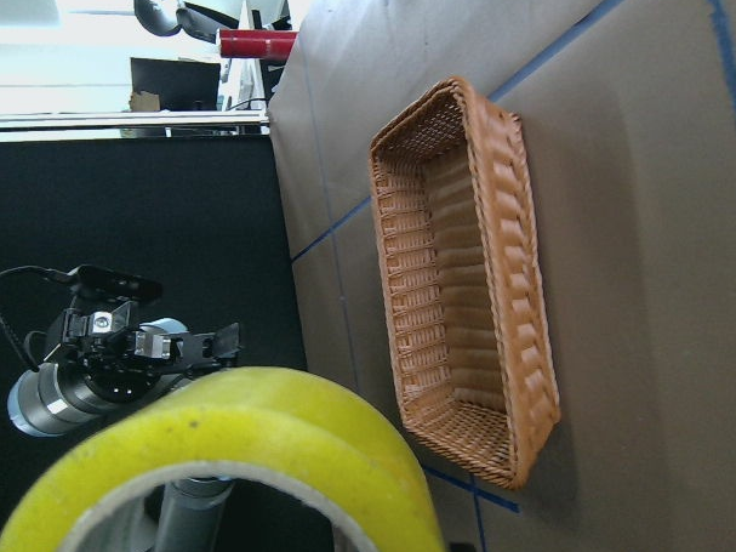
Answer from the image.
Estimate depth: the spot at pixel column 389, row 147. 24.4 in.
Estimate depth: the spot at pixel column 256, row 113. 57.2 in.
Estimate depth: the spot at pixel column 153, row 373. 21.1 in.
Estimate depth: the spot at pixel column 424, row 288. 25.7 in.
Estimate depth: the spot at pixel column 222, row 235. 56.3 in.
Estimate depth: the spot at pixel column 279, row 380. 5.1 in.
